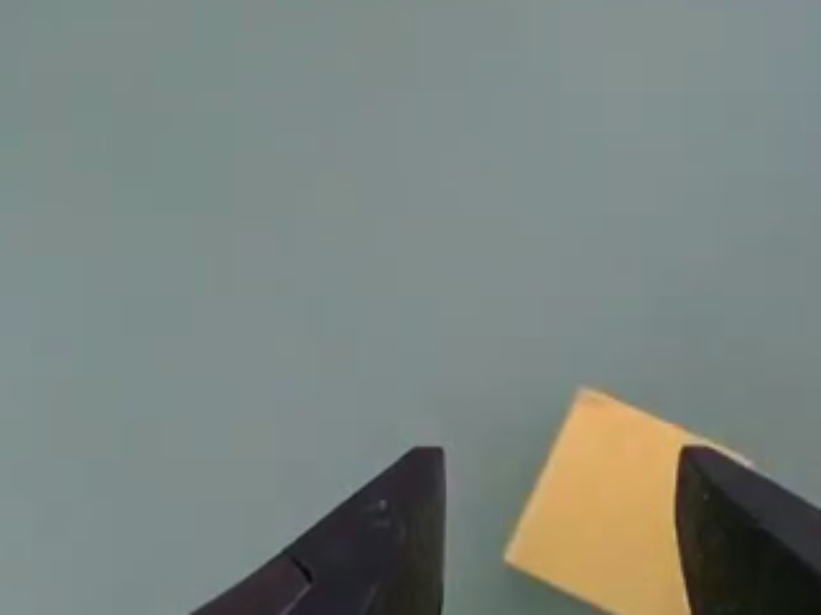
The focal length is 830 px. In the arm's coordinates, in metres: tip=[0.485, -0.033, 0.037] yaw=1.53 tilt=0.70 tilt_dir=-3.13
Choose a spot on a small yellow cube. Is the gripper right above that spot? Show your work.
Small yellow cube: pixel (613, 514)
Where the gripper would land: (558, 516)
Gap right in the image ~ 0.008 m
Gap up in the image ~ 0.000 m
Image right, in the arm's axes = (cos(yaw), sin(yaw)) = (cos(1.53), sin(1.53)) = (0.041, 0.999)
Image up, in the arm's axes = (-sin(yaw), cos(yaw)) = (-0.999, 0.041)
Move = gap right * image right + gap up * image up = 0.008 * (0.041, 0.999) + 0.000 * (-0.999, 0.041) = (0.000, 0.008) m
Goal = tip + move = (0.485, -0.033) + (0.000, 0.008) = (0.485, -0.025) m
Length of the move = sqrt(0.000**2 + 0.008**2) = 0.008 m
Lined up (within 0.02 m)? 0.008 < 0.02, so yes
